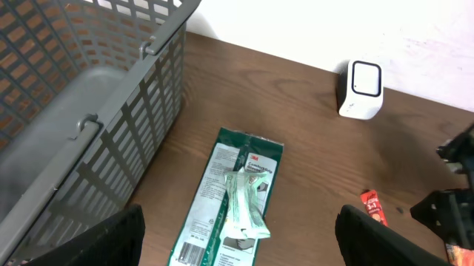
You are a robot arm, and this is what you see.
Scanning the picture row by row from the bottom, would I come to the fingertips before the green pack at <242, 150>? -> Yes.
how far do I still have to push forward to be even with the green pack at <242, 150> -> Roughly 0.361 meters.
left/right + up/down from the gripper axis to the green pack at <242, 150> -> Right by 0.008 meters and down by 0.179 meters.
